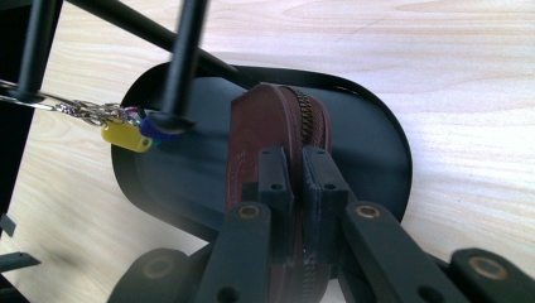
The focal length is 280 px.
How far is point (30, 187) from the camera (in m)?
0.424
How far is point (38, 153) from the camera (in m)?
0.425
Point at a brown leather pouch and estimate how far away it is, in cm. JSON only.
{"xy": [299, 126], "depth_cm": 12.1}
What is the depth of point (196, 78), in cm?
29.3
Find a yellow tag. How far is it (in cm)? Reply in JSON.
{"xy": [121, 134], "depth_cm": 23.4}
